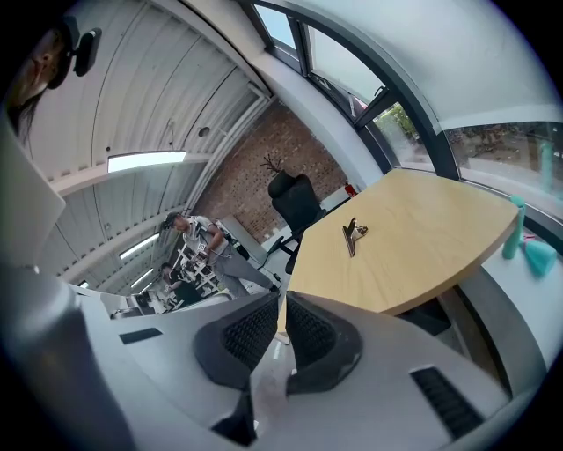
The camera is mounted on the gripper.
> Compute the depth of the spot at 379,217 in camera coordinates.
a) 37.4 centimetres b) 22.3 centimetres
a)
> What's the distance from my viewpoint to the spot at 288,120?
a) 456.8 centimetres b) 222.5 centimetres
b)
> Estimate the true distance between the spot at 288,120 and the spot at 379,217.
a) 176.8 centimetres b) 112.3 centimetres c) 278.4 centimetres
c)
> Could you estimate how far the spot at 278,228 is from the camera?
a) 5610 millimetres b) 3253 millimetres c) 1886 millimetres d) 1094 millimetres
b)
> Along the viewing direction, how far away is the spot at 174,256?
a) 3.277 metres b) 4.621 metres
b)
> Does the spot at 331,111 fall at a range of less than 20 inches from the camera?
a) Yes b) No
b)
